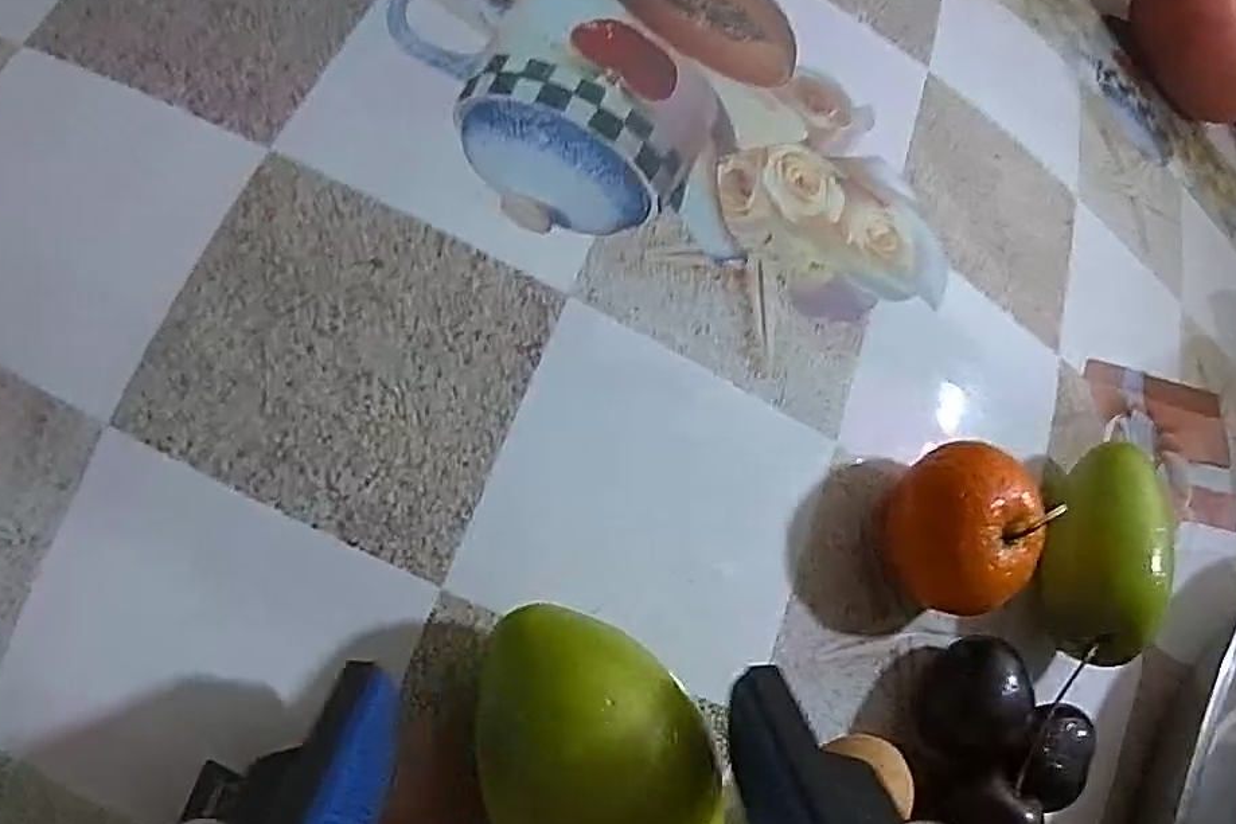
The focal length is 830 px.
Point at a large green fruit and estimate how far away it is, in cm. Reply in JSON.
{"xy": [593, 768], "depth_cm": 11.2}
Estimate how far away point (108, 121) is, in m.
0.138
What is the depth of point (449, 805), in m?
0.137
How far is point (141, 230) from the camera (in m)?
0.138
